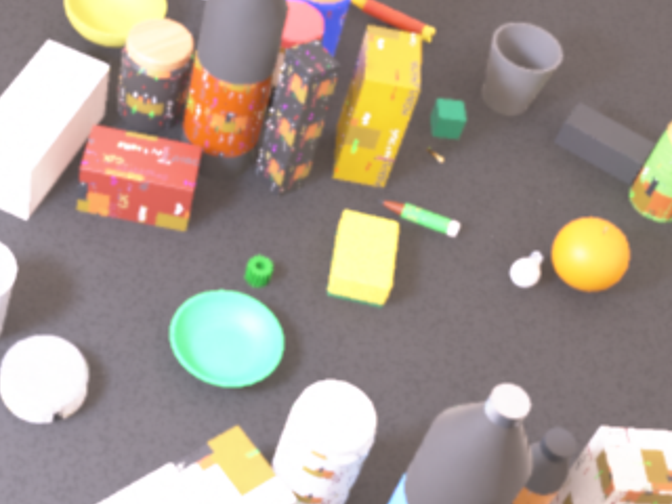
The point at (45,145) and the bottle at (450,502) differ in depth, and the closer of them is the bottle at (450,502).
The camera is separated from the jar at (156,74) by 5 feet.
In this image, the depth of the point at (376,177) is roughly 5 feet.
